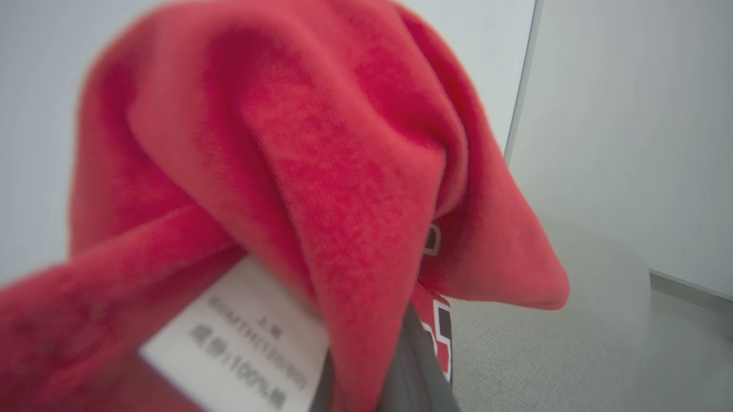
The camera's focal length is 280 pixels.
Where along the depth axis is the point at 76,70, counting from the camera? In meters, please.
0.263 m.
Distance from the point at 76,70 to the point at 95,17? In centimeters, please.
5.8 cm.
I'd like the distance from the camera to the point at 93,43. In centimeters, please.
26.1 cm.
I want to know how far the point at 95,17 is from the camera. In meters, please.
0.256 m.
